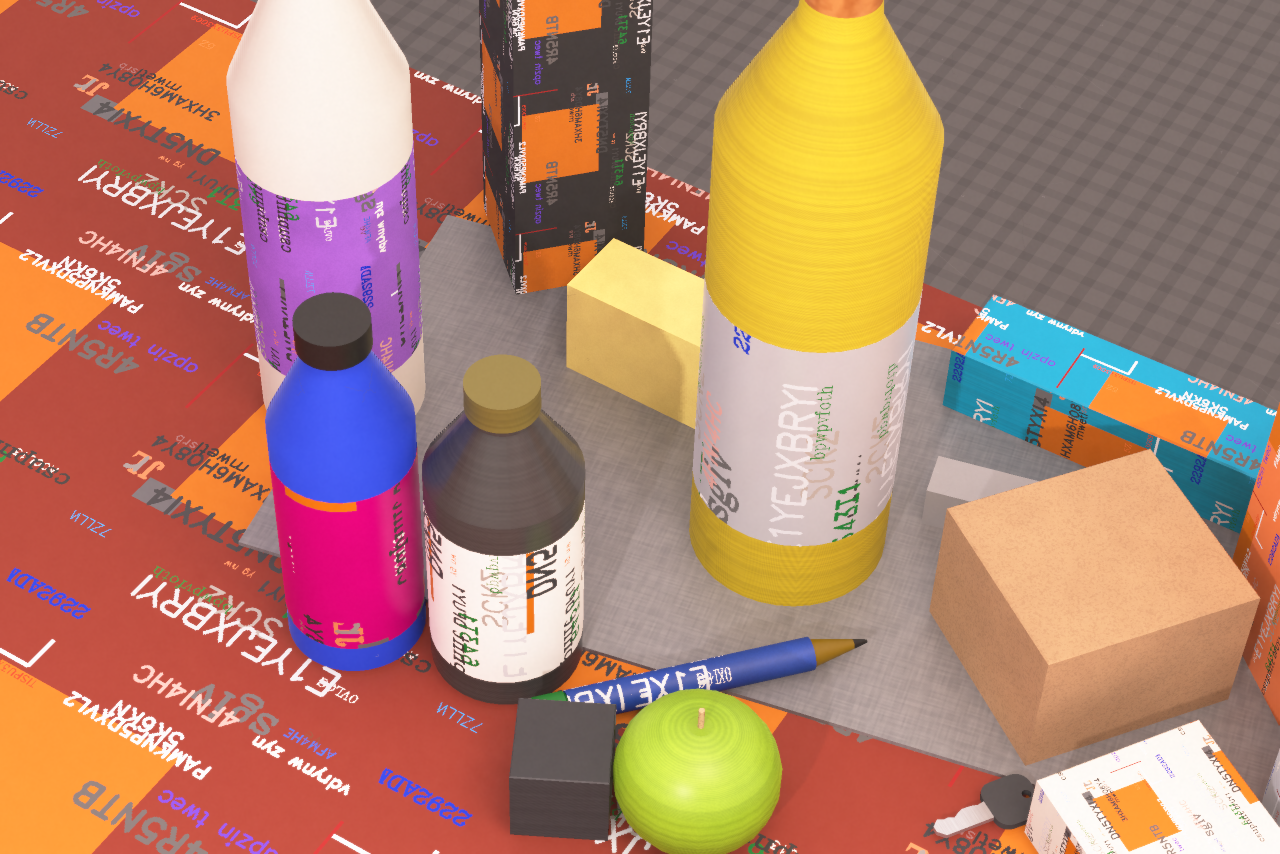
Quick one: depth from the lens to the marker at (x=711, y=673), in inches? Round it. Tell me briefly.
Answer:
The depth is 41 inches.
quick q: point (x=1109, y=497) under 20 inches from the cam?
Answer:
No.
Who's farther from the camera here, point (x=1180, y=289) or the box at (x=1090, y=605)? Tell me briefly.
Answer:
It's point (x=1180, y=289).
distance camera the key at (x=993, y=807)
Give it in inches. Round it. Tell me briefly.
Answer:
The camera is 40 inches from the key at (x=993, y=807).
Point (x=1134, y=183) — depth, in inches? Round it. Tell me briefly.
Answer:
I'd say 102 inches.
